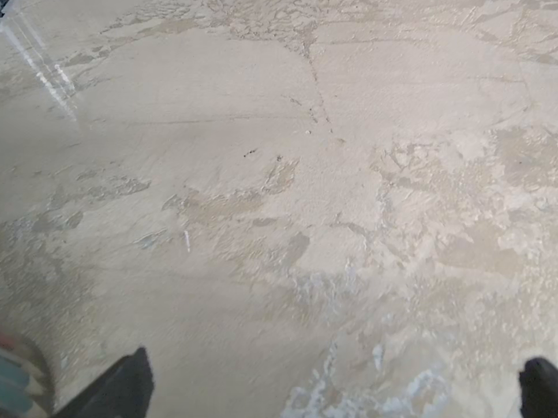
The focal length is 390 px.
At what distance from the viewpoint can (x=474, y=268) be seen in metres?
0.174

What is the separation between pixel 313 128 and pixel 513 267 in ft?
0.423

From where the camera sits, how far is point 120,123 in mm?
258

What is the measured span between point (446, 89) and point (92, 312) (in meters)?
0.226

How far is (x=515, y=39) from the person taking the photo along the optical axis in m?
0.247

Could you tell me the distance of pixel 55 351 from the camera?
190 mm

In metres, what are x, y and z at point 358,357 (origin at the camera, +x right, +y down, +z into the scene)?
(0.034, 0.057, 0.166)

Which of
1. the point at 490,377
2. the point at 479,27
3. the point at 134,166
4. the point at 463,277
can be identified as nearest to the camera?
the point at 490,377

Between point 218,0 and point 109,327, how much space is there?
25.1cm

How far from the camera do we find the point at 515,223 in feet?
0.594

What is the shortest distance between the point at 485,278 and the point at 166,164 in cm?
18.0

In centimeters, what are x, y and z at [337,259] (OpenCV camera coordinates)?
(2.9, 2.2, 18.8)

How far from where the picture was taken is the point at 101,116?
0.264m

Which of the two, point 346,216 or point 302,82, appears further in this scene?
point 302,82

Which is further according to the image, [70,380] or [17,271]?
[17,271]

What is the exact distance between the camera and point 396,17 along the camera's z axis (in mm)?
279

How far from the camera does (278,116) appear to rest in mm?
242

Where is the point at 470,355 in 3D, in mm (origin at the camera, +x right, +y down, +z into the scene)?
(79, 56, 158)

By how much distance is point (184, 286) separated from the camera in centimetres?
19.5

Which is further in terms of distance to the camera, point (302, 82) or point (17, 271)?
point (302, 82)

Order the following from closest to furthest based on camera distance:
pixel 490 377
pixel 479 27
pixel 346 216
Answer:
pixel 490 377 < pixel 346 216 < pixel 479 27

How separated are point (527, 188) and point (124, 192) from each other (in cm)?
21.9

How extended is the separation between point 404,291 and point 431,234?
0.102ft
